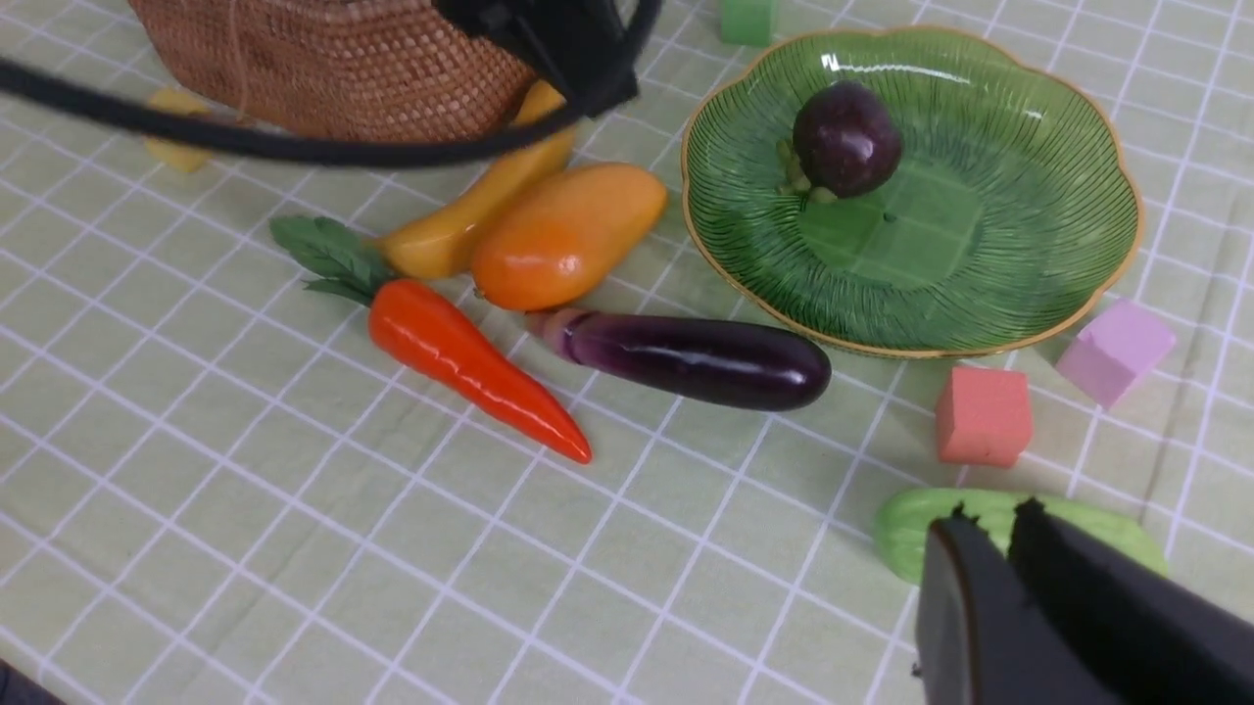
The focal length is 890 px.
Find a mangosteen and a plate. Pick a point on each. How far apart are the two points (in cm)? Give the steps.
Mangosteen: pixel (846, 136), depth ≈ 48.3 cm
Plate: pixel (1028, 255), depth ≈ 51.4 cm
Offset in the image plane ≈ 12.7 cm
Depth offset = 51.4 − 48.3 = 3.1 cm
Total distance = √(offset in the image plane² + depth offset²) = √(12.7² + 3.1²) = 13.1 cm
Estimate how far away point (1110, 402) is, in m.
0.454
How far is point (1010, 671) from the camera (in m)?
0.079
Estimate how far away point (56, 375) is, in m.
0.504
